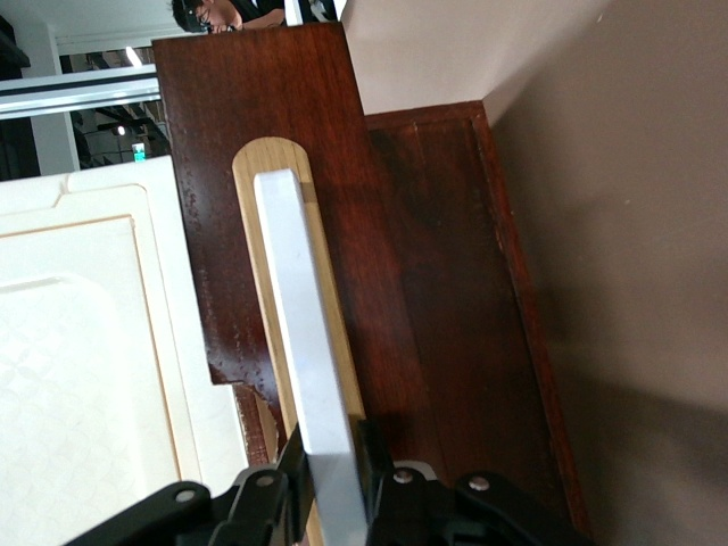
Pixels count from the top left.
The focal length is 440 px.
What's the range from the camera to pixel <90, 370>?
0.267 meters
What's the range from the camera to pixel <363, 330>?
0.170 meters
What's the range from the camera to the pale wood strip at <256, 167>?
0.167 meters
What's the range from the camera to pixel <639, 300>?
0.207 meters
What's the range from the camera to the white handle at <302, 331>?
0.141 meters
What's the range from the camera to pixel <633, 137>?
0.190 meters
